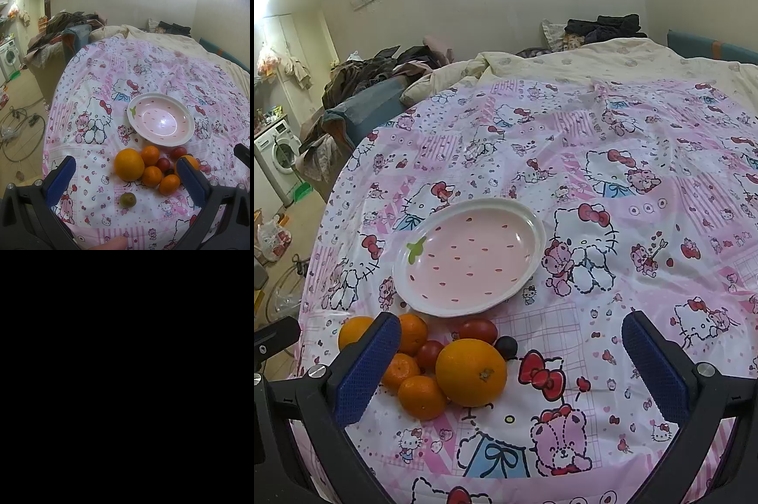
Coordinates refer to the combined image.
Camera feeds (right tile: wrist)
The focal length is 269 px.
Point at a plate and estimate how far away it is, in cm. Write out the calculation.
Position in the image: (532, 217)
Endpoints: (392, 277), (546, 238)
Span in the image = √((546 - 392)² + (277 - 238)²) = 159 px
Actual span ≈ 19.6 cm
Depth = focal length · actual span / span in the image = 269 · 19.6 / 159 = 33.2 cm
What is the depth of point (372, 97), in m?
0.589
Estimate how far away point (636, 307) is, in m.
0.240
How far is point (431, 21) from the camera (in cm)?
114.9
